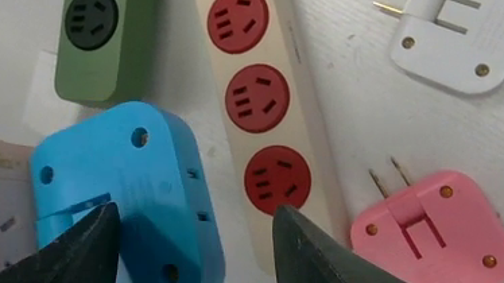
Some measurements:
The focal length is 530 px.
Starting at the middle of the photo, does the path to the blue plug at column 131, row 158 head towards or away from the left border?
towards
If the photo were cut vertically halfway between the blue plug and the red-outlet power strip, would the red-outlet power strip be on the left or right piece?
right
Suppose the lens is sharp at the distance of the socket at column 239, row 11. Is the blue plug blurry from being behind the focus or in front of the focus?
in front of the focus
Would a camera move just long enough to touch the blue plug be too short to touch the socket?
yes
